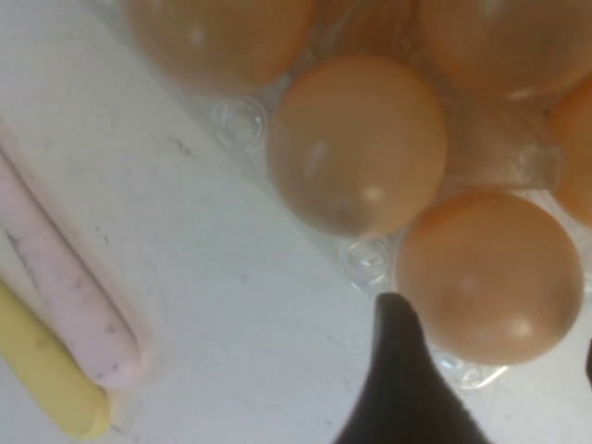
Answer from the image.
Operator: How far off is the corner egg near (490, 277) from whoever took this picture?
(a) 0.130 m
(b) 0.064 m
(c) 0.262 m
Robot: a
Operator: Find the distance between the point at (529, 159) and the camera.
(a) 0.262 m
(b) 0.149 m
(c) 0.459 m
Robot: b
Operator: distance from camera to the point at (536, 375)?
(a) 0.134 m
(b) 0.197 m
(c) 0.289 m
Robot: b
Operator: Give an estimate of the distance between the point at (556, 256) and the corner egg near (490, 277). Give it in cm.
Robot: 1.6 cm
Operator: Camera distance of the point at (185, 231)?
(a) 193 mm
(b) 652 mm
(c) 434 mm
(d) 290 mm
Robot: a
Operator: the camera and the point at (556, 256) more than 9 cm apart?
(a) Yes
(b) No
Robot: a
